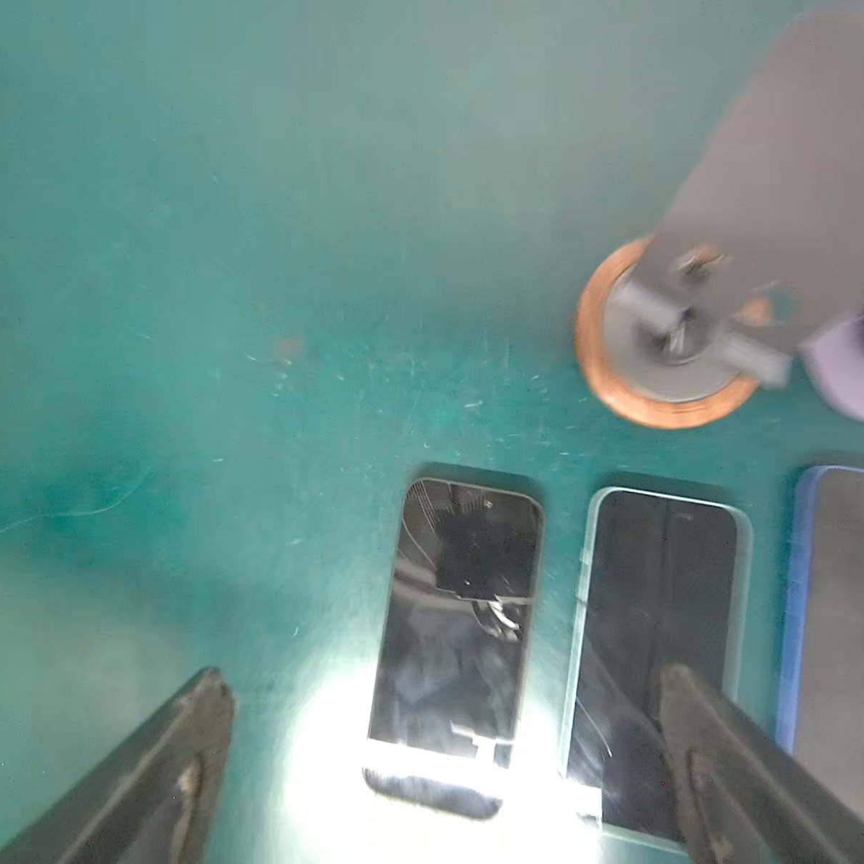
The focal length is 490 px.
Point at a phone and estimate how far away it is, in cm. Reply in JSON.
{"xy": [449, 673], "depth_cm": 24.5}
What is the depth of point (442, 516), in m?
0.254
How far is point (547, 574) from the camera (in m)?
0.248
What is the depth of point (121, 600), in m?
0.271
